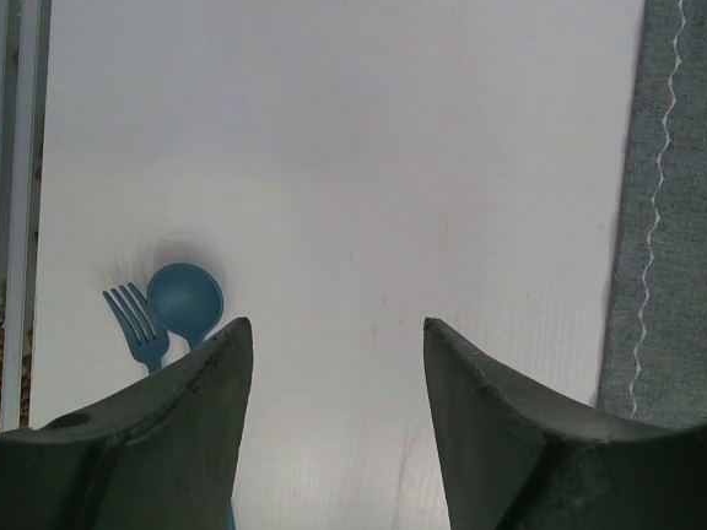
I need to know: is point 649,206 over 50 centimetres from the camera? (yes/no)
No.

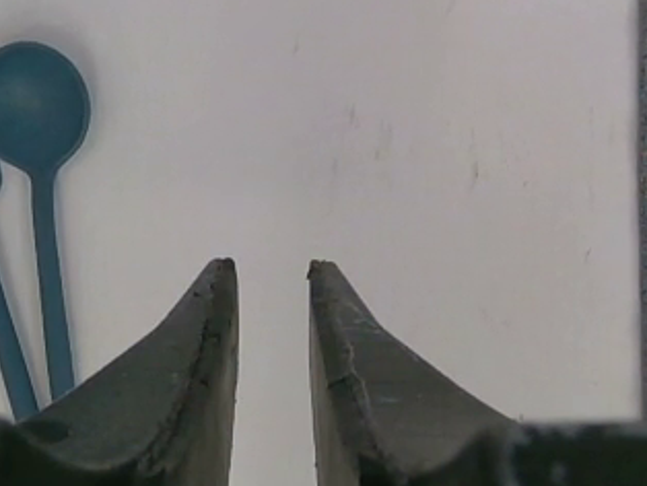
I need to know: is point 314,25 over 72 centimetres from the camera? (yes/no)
No.

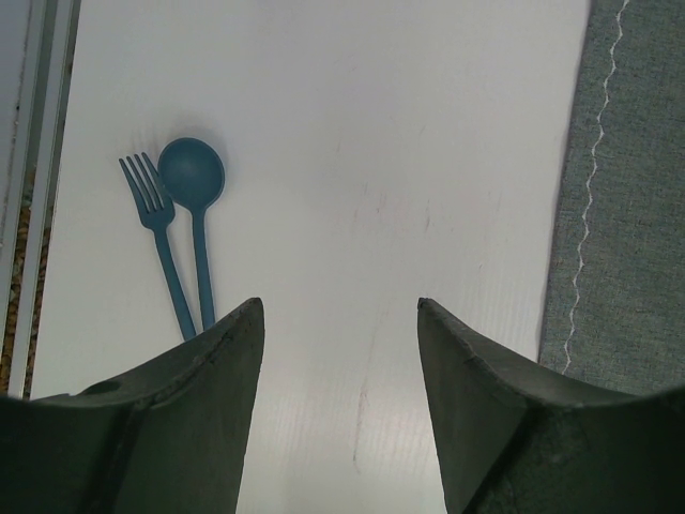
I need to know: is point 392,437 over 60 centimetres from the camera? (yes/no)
No.

